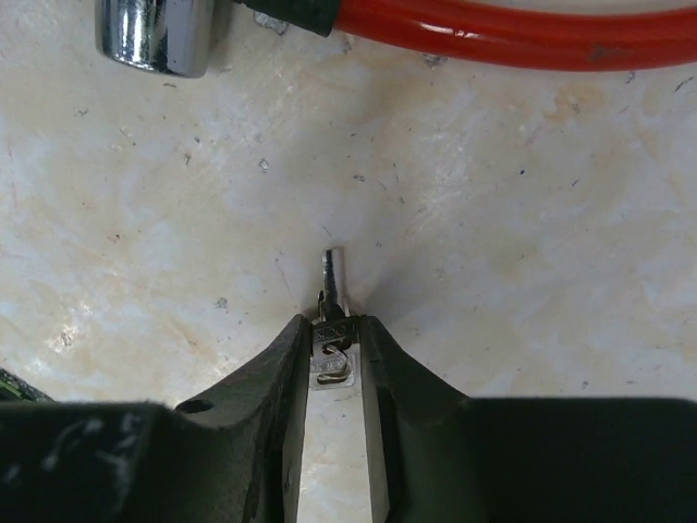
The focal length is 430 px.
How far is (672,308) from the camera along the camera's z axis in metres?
0.15

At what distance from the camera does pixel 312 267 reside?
142 mm

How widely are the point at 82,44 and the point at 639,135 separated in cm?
15.6

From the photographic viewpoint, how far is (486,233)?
0.14 m

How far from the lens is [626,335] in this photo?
15.2 centimetres

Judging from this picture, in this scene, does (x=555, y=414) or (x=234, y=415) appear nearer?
(x=555, y=414)

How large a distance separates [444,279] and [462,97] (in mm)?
57

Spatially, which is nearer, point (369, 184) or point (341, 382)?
point (369, 184)

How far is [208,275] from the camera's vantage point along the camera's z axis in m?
0.14

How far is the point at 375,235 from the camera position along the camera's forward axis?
136mm

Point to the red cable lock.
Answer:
[490, 38]

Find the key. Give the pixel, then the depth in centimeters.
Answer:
(330,316), 14.6 centimeters

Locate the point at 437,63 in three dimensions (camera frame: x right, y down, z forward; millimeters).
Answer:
(24, -54, 114)

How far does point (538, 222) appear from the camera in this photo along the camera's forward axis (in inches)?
5.25

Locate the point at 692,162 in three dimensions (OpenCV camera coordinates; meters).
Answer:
(0.101, -0.030, 0.124)

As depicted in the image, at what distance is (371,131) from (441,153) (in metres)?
0.02

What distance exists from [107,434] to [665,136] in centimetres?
15.0

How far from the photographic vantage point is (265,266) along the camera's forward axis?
0.14m

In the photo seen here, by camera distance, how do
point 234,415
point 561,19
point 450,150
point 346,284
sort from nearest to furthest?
point 234,415, point 561,19, point 450,150, point 346,284
